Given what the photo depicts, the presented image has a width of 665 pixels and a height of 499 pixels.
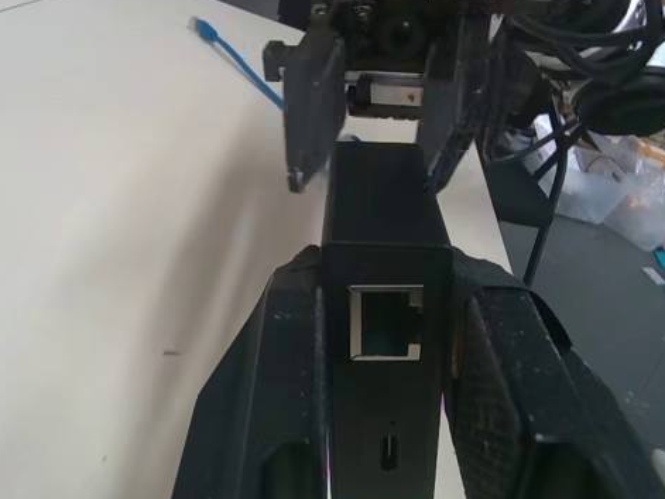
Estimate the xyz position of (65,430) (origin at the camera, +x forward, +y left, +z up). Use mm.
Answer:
(175, 83, -56)

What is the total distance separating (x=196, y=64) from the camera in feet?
1.458

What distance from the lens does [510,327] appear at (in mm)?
69

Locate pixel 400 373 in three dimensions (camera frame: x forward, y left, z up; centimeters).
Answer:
(8.8, -1.1, -1.9)

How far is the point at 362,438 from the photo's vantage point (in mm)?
93

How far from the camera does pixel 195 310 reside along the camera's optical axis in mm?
232

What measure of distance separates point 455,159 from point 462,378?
2.86 inches

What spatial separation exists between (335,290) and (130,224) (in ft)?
0.658

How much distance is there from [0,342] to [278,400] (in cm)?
16.7

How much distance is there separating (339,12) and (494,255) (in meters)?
0.210

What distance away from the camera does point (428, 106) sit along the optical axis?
150mm

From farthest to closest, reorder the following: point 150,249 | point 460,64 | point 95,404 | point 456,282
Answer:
1. point 150,249
2. point 95,404
3. point 460,64
4. point 456,282

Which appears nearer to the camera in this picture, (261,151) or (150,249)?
(150,249)

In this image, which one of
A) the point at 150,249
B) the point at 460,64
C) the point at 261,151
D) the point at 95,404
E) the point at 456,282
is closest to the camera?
the point at 456,282

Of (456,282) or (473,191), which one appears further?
(473,191)

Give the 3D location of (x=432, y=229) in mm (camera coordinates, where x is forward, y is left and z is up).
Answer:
(89, -16, 3)

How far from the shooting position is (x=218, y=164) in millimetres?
327

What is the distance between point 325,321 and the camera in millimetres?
87

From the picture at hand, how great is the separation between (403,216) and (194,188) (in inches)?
8.85

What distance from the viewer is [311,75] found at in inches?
5.44

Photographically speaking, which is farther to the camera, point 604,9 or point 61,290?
point 604,9

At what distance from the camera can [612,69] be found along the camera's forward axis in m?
0.284

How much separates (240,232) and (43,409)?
0.129 metres
